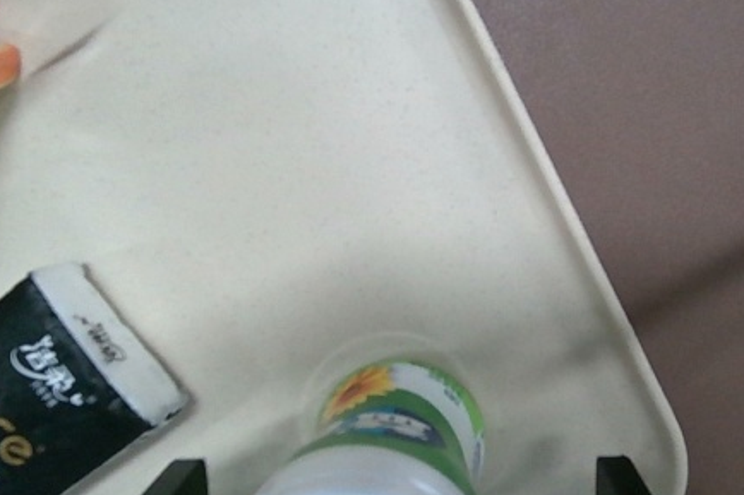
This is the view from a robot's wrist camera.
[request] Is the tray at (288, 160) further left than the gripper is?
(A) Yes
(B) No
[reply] A
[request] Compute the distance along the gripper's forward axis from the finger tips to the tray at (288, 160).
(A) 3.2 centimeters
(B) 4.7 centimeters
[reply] B
